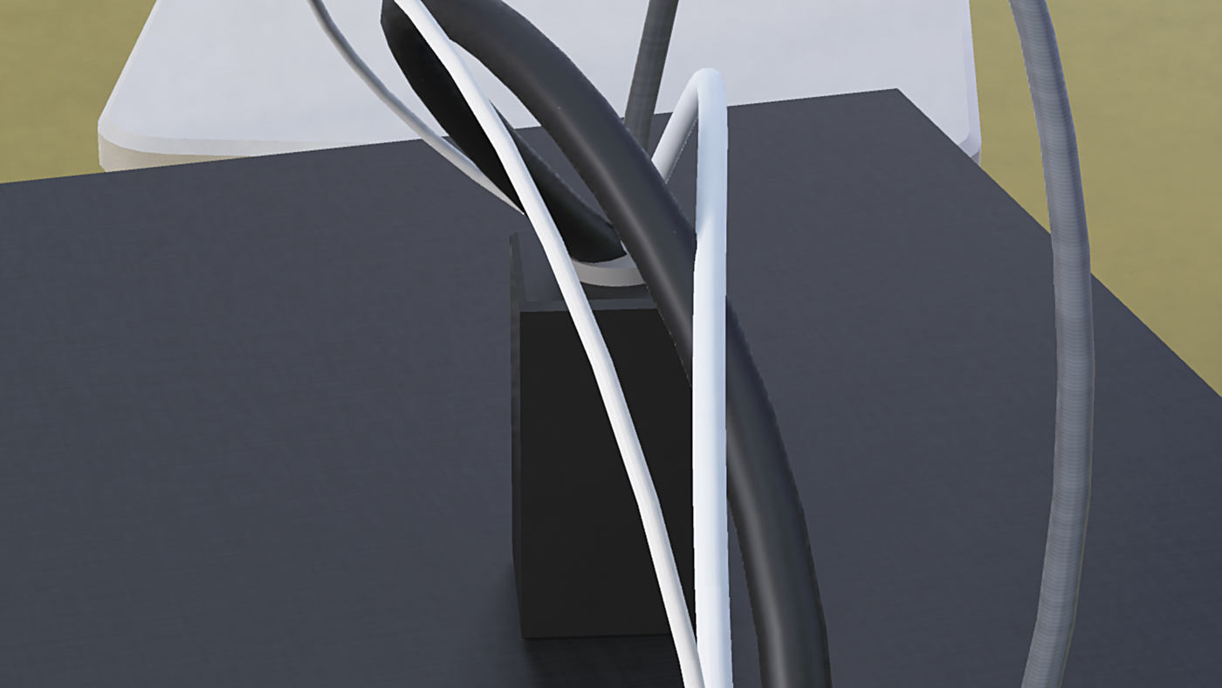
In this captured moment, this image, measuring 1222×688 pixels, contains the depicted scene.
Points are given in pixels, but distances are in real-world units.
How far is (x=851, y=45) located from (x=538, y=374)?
104.0 centimetres

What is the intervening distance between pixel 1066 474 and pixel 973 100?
1216mm

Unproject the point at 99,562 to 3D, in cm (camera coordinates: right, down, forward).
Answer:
(-14.2, 6.1, 107.5)

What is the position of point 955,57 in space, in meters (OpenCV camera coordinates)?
(0.178, -0.149, 2.003)

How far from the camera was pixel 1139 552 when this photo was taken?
1083 millimetres

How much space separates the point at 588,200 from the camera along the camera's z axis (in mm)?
1318

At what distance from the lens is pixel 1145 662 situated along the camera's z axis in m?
1.026

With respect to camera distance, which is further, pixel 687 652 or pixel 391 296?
pixel 391 296

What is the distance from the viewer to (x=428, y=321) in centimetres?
122.5

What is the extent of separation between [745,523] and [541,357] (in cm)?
28.5

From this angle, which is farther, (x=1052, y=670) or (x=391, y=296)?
(x=391, y=296)

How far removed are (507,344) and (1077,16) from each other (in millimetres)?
2283

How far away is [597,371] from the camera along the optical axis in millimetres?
649

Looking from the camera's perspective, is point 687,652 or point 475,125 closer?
point 687,652

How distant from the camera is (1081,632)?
40.96 inches

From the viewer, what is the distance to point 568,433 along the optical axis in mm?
1008

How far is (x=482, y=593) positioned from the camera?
105.9 cm

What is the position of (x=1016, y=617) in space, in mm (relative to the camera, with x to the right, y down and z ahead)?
(110, 74, 1048)

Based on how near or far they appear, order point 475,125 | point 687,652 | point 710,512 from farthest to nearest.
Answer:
1. point 475,125
2. point 710,512
3. point 687,652

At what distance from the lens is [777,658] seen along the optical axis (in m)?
0.711

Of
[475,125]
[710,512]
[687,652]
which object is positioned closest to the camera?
[687,652]

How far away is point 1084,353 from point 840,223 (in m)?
0.537

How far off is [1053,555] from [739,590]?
12.66 inches
